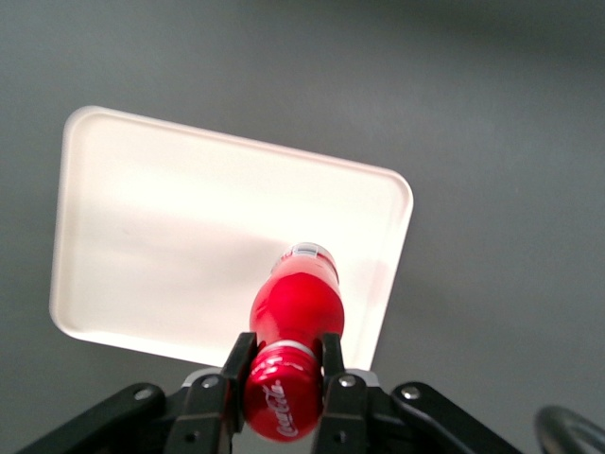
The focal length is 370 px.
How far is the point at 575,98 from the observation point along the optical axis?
39.0cm

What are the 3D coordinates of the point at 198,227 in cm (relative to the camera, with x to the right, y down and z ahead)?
(-12.0, 0.0, 40.7)

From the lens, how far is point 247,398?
4.72 inches

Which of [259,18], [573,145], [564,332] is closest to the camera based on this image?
[259,18]

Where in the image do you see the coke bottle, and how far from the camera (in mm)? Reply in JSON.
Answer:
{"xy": [293, 331], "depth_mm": 145}

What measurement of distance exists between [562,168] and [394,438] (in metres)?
0.422

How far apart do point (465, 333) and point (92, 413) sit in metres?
0.427

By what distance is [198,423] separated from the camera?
0.087m

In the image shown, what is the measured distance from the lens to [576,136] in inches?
15.61

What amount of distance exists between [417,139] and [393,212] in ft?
0.272

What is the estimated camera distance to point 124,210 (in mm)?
403

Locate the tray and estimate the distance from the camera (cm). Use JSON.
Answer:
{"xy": [170, 227], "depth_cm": 40.6}

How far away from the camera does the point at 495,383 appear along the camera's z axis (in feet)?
1.473

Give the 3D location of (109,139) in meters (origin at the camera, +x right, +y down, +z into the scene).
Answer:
(-0.212, -0.095, 0.389)

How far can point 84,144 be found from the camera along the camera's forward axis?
15.20 inches

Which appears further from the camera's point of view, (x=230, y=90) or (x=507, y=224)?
(x=507, y=224)

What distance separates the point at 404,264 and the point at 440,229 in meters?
0.057

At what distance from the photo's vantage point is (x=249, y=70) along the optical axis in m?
0.379

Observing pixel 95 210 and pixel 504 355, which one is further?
pixel 504 355
